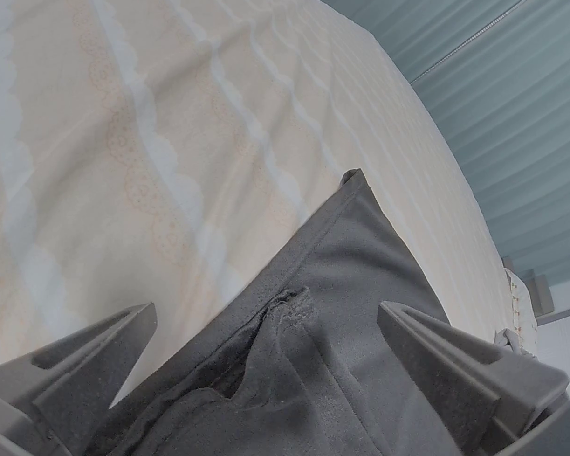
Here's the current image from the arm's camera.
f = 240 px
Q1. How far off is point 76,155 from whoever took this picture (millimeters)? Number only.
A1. 84

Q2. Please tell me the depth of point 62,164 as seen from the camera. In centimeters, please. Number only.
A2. 7.9

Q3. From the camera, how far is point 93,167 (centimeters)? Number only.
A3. 9.0

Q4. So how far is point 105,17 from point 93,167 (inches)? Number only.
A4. 5.2

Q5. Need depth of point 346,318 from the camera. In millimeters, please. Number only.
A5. 163

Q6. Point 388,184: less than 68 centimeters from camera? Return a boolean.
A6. True

